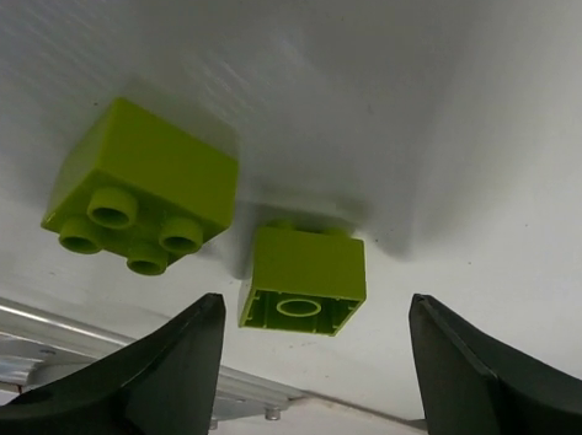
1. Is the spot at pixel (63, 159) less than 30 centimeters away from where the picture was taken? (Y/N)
Y.
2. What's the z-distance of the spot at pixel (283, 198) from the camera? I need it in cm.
Somewhere near 13.0 centimeters.
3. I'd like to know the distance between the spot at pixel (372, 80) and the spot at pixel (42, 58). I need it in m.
0.063 meters or so.
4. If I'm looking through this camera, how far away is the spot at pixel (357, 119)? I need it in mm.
It's 104 millimeters away.
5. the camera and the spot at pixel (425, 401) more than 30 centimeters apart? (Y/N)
N.
